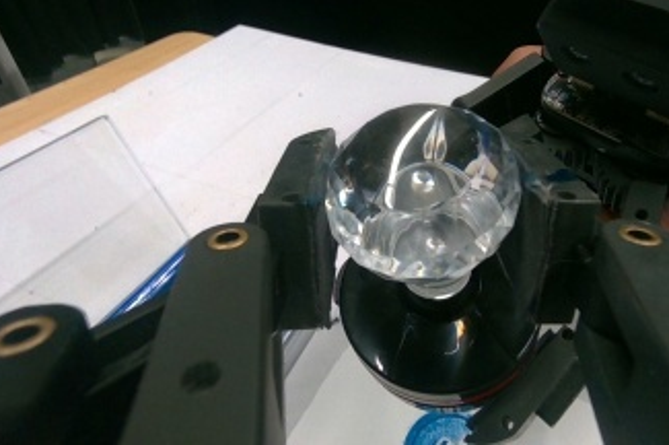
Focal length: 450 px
<question>Can you confirm whether the faceted crystal knob is wider than 1.7 cm?
[1] Yes
[2] No</question>
<answer>[1] Yes</answer>
<question>Suppose the faceted crystal knob doesn't move. Would the round blue imprint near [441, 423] have to travel farther from the camera or closer to the camera to reach it?
[1] farther
[2] closer</question>
<answer>[2] closer</answer>
<question>Image-space vertical direction needed to move the faceted crystal knob onto the round blue imprint: up or down?
[1] up
[2] down</question>
<answer>[2] down</answer>
